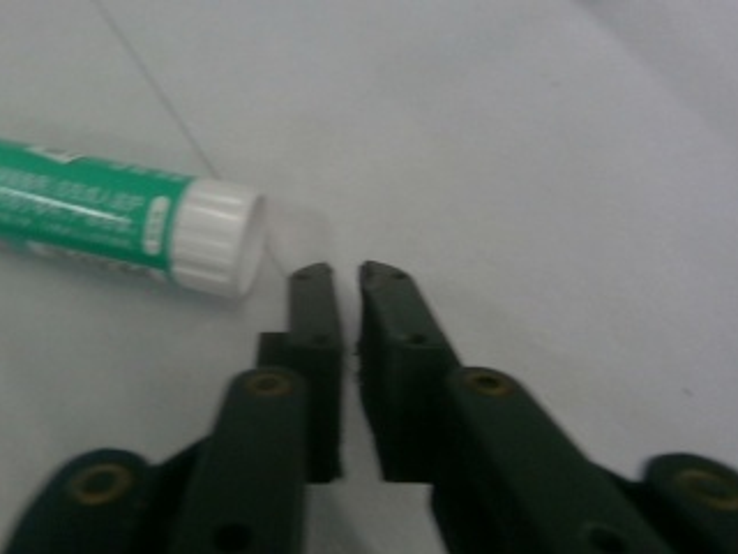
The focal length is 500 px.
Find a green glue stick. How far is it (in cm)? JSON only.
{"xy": [51, 208], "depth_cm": 10.6}
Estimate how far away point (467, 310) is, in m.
0.119
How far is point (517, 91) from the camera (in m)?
0.131
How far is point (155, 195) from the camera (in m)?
0.105
